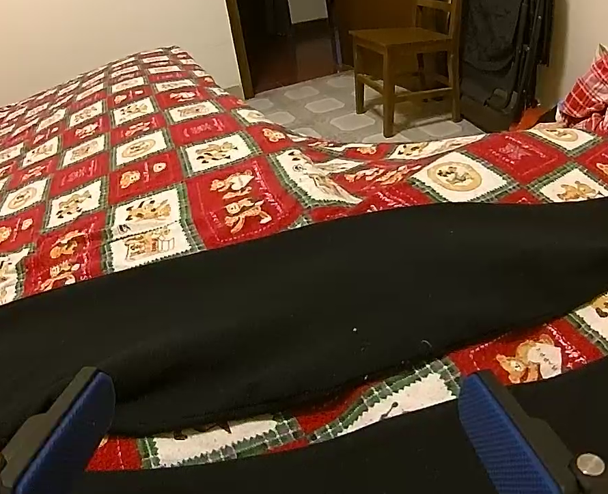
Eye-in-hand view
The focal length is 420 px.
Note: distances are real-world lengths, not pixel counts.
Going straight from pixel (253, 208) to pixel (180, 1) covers 2.11 metres.
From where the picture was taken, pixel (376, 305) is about 0.26 metres away.
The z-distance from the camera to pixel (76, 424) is 0.08 metres.
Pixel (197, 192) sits 0.44 metres from the camera.
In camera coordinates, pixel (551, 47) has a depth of 1.37 metres.
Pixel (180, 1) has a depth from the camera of 1.94 metres.
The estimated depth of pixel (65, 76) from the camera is 1.82 metres.
